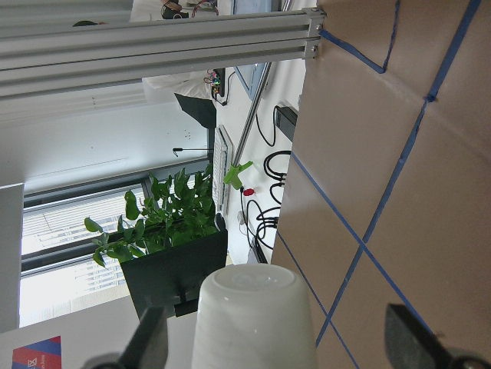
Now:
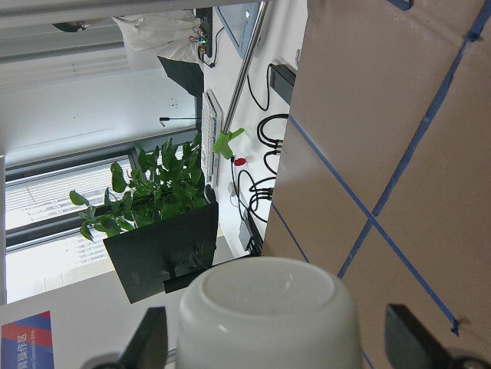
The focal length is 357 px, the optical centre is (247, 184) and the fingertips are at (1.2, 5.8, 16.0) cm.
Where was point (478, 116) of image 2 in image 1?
[439, 160]
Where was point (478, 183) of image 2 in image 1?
[443, 214]
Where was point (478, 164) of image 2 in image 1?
[442, 199]
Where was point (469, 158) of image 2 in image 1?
[435, 194]
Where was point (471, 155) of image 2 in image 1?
[436, 191]
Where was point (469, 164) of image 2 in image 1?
[436, 199]
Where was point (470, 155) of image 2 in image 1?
[435, 191]
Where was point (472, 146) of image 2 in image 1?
[437, 184]
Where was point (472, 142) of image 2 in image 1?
[436, 181]
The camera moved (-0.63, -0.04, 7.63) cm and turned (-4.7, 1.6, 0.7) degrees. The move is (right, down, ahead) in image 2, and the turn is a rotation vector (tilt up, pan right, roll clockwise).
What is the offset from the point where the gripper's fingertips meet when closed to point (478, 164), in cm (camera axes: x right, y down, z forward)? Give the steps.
In image 1: (442, 199)
Lens distortion: small
Without the rotation = (442, 199) rotated by (4.7, -1.6, -0.7) degrees = (429, 167)
Disparity in x = 429 - 478 = -49 px
Pixels from centre = 429 - 247 = 182 px
Depth = (focal length * move right - pixels from centre * move ahead) / disparity = (357 * (-0.63) - 182 * 7.63) / (-49) = (-224.91 - 1388.66) / (-49) = -1613.57 / (-49) = 32.9 cm
Right of the camera = (x - centre x) * depth / focal length = (478 - 247) * 32.9 / 357 = 21.3 cm
Down from the camera = (y - centre y) * depth / focal length = (164 - 184) * 32.9 / 357 = -1.8 cm
From the fingertips = (right, down, depth) - fingertips = (21.3, -1.8, 32.9) - (1.2, 5.8, 16.0) = (20.1, -7.6, 16.9) cm
Between the fingers? no
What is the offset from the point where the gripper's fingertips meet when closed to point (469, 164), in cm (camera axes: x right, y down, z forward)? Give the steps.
In image 1: (436, 199)
Lens distortion: small
Without the rotation = (436, 199) rotated by (4.7, -1.6, -0.7) degrees = (423, 167)
Disparity in x = 423 - 469 = -46 px
Pixels from centre = 423 - 247 = 176 px
Depth = (focal length * move right - pixels from centre * move ahead) / disparity = (357 * (-0.63) - 176 * 7.63) / (-46) = (-224.91 - 1342.88) / (-46) = -1567.79 / (-46) = 34.1 cm
Right of the camera = (x - centre x) * depth / focal length = (469 - 247) * 34.1 / 357 = 21.2 cm
Down from the camera = (y - centre y) * depth / focal length = (164 - 184) * 34.1 / 357 = -1.9 cm
From the fingertips = (right, down, depth) - fingertips = (21.2, -1.9, 34.1) - (1.2, 5.8, 16.0) = (20.0, -7.7, 18.1) cm
Between the fingers? no
